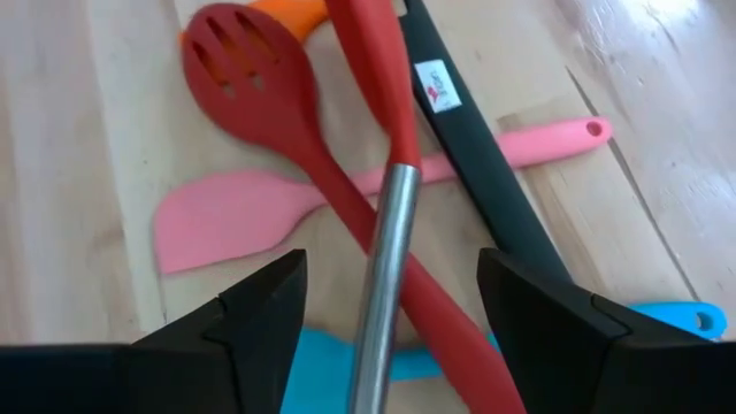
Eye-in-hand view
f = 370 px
The matte black handle at x=483, y=173 — depth?
15.4 centimetres

From where the camera stands, is the steel-shafted red utensil at x=385, y=230 or the slotted red spoon at x=259, y=85 closer?
The steel-shafted red utensil

distance camera the flat pink spatula at x=230, y=219
16.3 centimetres

Estimate how far from the lens the wooden tabletop at x=69, y=173 is.
17.4 centimetres

